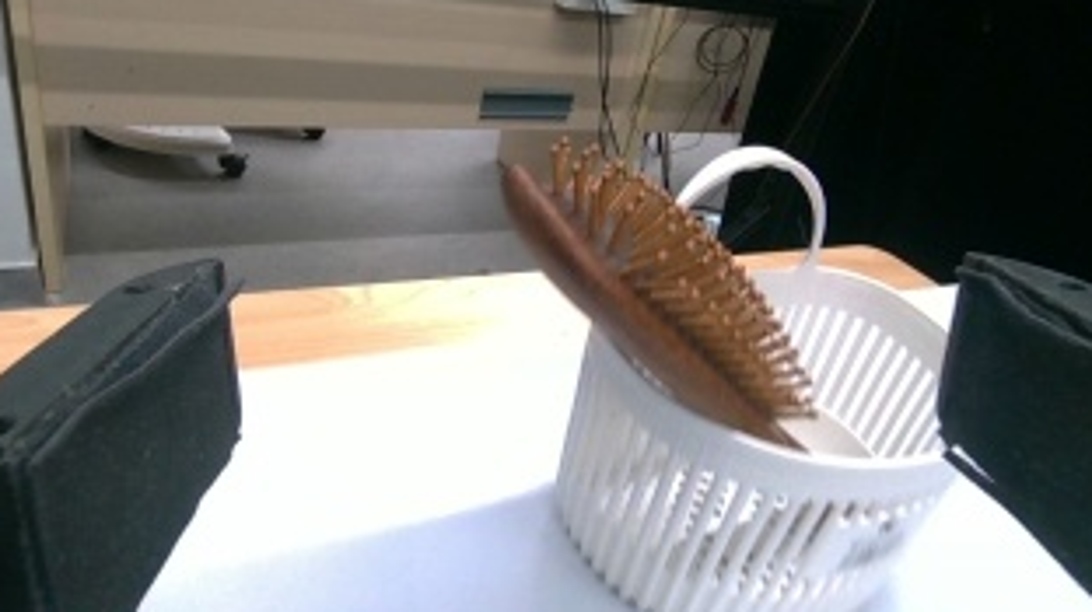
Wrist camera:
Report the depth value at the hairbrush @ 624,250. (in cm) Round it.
21 cm
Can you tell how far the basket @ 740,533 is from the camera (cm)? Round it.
25 cm
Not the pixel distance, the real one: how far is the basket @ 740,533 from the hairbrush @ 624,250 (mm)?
113 mm
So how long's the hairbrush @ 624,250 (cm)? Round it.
11 cm
